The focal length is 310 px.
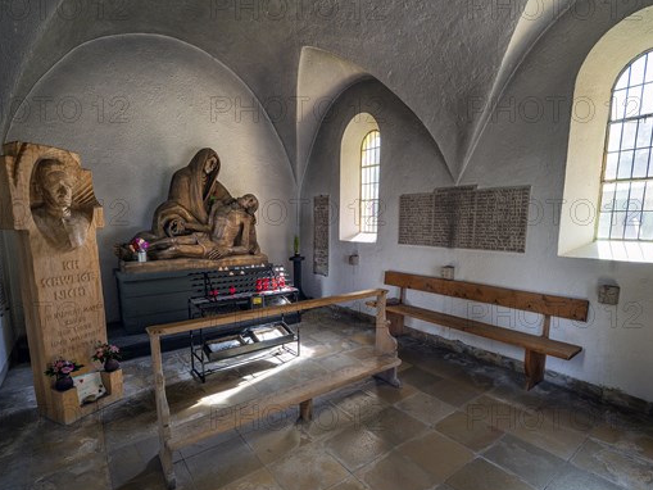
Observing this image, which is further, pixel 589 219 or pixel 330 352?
pixel 330 352

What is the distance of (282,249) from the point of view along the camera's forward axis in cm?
689

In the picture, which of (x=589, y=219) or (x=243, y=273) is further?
(x=243, y=273)

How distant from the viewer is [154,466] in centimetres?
223

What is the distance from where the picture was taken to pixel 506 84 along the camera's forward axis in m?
3.54

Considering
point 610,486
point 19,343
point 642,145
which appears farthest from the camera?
point 19,343

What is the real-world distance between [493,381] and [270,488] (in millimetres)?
2607

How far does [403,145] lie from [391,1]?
1.85 meters

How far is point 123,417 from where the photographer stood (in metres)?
2.80

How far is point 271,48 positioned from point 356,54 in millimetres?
1636

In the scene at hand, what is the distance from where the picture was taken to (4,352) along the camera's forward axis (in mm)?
3637

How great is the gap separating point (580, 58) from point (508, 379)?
134 inches

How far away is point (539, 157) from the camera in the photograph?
334cm

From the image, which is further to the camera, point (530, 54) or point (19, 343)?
point (19, 343)

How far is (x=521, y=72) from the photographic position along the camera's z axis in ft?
11.2

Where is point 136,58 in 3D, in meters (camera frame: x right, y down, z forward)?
(-3.00, -2.96, 5.09)

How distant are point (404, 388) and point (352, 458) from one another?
1174 millimetres

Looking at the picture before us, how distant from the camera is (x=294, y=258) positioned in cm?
638

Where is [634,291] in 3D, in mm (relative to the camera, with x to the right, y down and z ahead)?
(2828, 430, 2780)

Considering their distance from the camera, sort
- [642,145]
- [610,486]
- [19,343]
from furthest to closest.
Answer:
[19,343] > [642,145] > [610,486]

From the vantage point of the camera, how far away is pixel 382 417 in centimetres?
276

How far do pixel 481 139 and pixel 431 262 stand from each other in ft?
5.66

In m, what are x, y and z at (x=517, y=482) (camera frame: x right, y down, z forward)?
(1.28, 1.59, 2.04)
